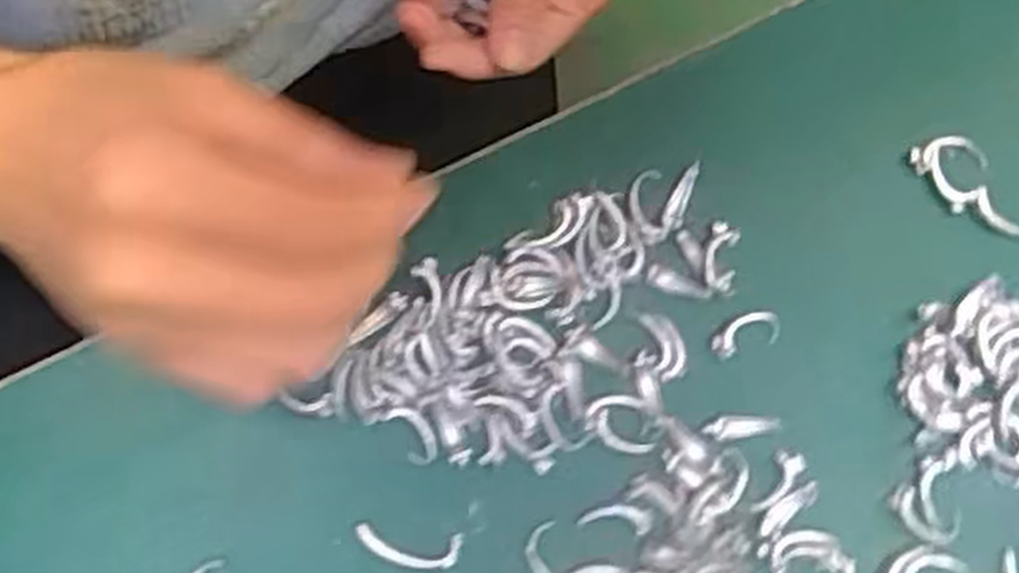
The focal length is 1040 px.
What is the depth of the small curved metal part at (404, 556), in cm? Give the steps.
Opposite edges: (354, 536), (462, 548)
Real span ≈ 3.0 cm
Span in pixels = √((462 - 354)² + (548 - 536)²) = 109 px
Depth = focal length × real span / span in pixels = 1040 × 3.0 / 109 = 28.6 cm
